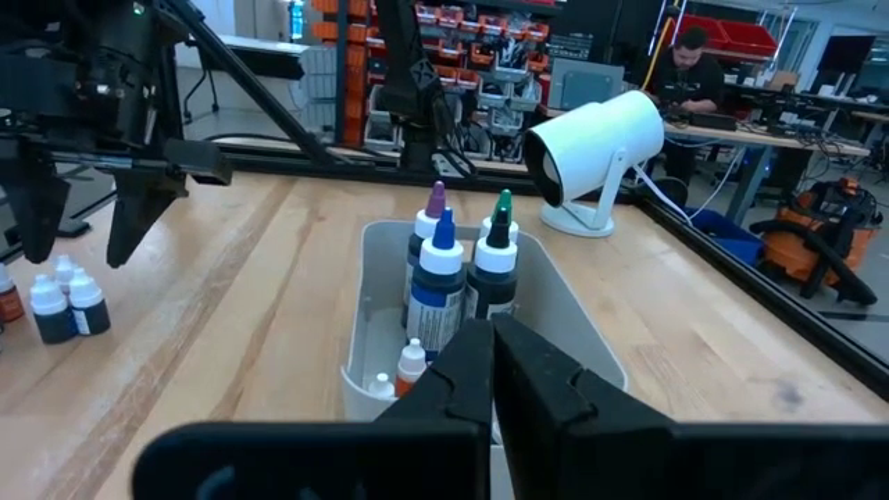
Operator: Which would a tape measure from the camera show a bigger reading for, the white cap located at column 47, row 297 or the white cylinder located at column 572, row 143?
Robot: the white cylinder
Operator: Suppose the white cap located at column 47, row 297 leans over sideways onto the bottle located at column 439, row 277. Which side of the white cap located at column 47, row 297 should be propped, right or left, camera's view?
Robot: right
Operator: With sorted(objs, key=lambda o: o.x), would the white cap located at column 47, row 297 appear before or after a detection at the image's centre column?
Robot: before
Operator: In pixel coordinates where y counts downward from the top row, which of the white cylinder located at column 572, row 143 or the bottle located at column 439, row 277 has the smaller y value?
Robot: the white cylinder
